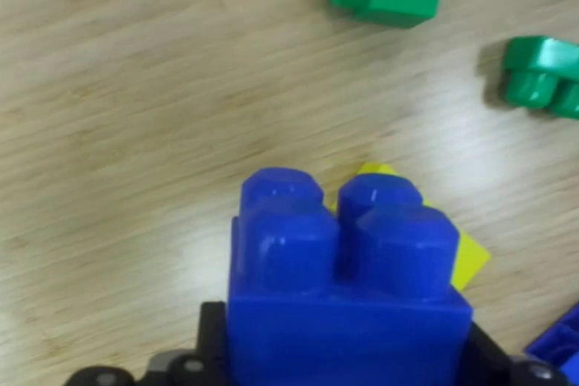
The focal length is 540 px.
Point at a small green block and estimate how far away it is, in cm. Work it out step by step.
Location: (564, 72)
Edges: (556, 114), (573, 44)
Apparent size = sqrt((573 - 556)^2 + (114 - 44)^2) = 72 px
True size ≈ 4.1 cm
Distance = focal length * true size / apparent size = 540 * 4.1 / 72 = 30.8 cm
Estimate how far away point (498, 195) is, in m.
0.36
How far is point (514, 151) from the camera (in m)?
0.36
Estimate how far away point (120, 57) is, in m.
0.32
